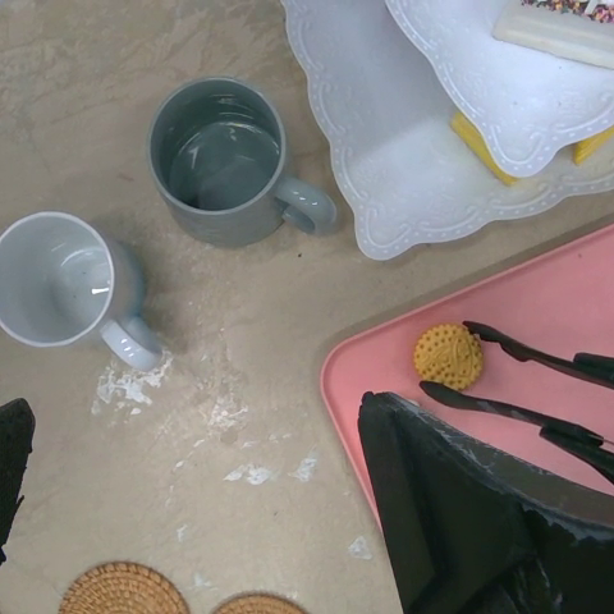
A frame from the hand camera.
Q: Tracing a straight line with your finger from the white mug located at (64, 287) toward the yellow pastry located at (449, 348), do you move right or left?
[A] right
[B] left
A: [A]
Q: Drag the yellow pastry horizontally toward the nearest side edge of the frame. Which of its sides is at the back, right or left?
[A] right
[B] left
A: [B]
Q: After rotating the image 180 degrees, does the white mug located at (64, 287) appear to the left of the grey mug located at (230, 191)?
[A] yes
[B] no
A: [B]
